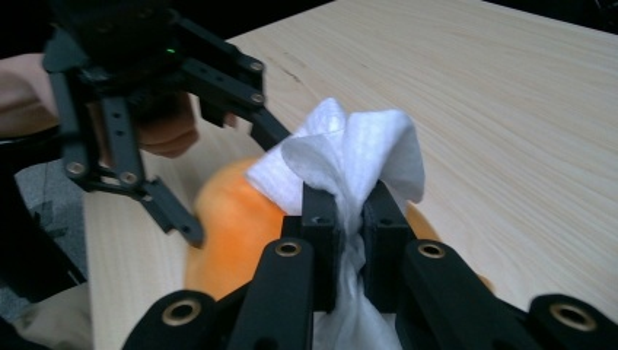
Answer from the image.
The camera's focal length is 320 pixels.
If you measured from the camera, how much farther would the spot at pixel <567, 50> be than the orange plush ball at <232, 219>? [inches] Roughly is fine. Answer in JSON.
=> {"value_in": 10}
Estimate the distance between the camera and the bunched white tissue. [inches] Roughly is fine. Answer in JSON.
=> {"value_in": 4}
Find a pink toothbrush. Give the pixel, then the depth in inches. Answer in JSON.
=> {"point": null, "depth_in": null}
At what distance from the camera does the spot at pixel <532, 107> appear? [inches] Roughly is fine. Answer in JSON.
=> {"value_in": 12}
